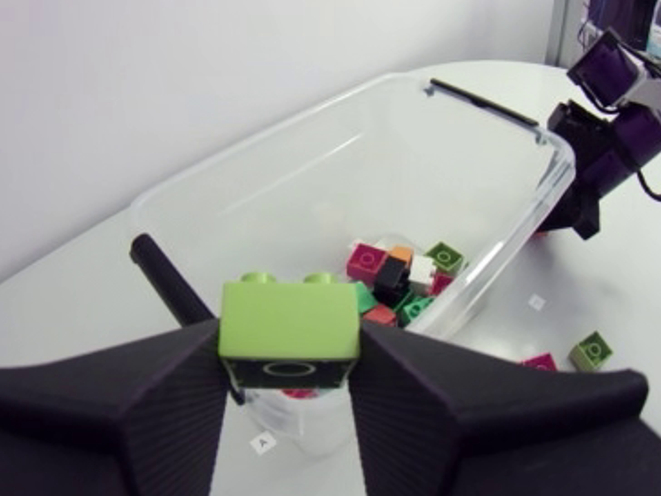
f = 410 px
<question>Report the depth value at point (195, 429). Roughly is fine. Tell me briefly.</question>
<answer>Roughly 7 cm.</answer>
<question>Is the lime-green brick near (289, 320) nearer to the camera than point (59, 182), or the other way round? Tell me briefly.</question>
<answer>I'd say the lime-green brick near (289, 320).</answer>
<question>Which is nearer in depth, point (347, 258) or point (307, 119)? Tell me briefly.</question>
<answer>That's point (307, 119).</answer>
<question>Measure point (59, 182) to the lime-green brick near (289, 320), straight line. Roughly is fine. Tell me briefly.</question>
<answer>Just about 49 cm.</answer>
